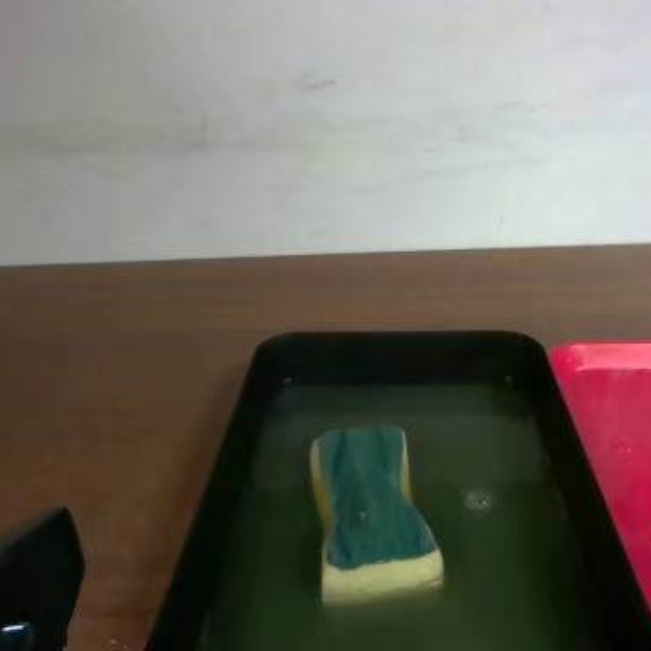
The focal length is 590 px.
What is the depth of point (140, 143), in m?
0.569
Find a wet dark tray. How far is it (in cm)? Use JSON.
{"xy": [539, 594], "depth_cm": 26.9}
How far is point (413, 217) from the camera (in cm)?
60.8
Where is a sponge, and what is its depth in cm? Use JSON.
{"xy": [382, 563], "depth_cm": 25.8}
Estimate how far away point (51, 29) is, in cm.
52.1
